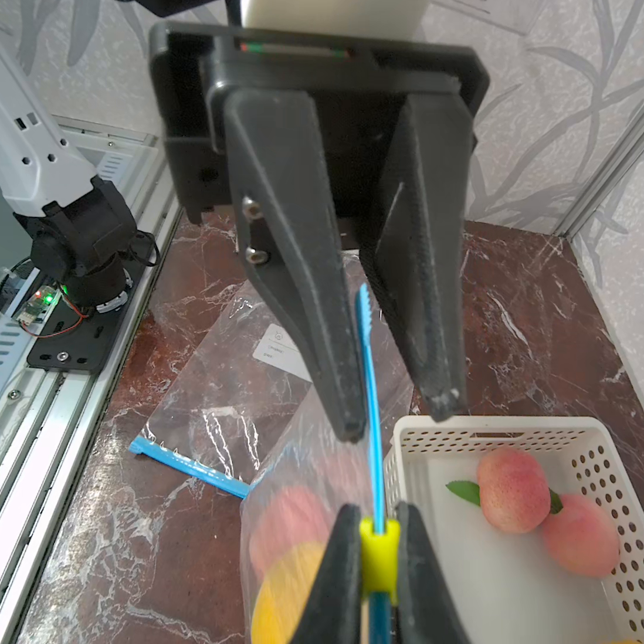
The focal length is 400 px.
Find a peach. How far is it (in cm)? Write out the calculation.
Location: (515, 498)
Endpoints: (479, 494), (547, 486)
Size in the image = sqrt((547 - 479)^2 + (494 - 486)^2) = 68 px
Real size ≈ 6.8 cm
Depth = focal length * real size / size in the image = 400 * 6.8 / 68 = 40.0 cm
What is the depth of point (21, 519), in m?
0.346
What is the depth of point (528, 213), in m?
0.818
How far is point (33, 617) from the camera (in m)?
0.313
